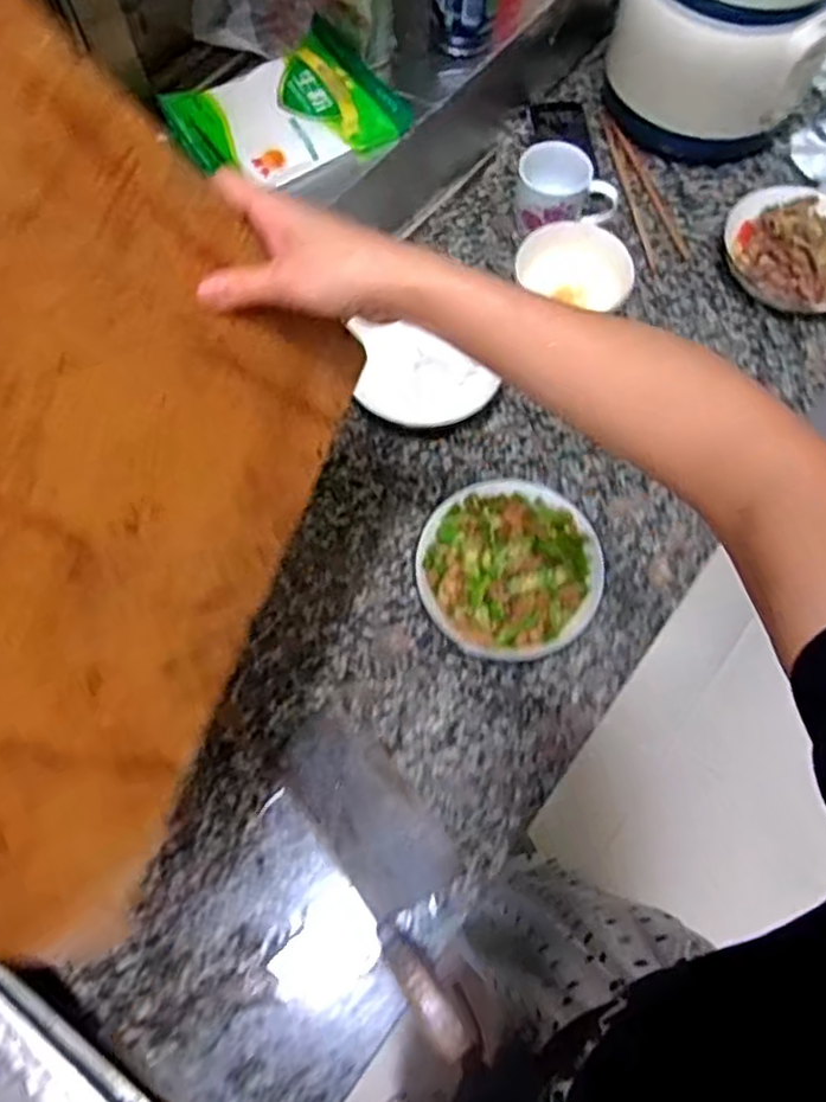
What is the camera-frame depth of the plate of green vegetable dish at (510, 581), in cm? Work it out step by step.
Opposite edges: (414, 570), (605, 570)
Real span parallel to the image plane ≈ 17.9 cm
Apparent span = 605 - 414 = 191 px
Focal length ≈ 720 px
Distance from the camera = focal length · real span / apparent span = 720 · 17.9 / 191 = 67.5 cm
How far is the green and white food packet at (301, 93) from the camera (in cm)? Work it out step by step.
Opposite edges: (191, 161), (374, 73)
Real span parallel to the image plane ≈ 20.0 cm
Apparent span = √((374 - 191)² + (161 - 73)²) = 203 px
Distance from the camera = focal length · real span / apparent span = 720 · 20.0 / 203 = 70.9 cm
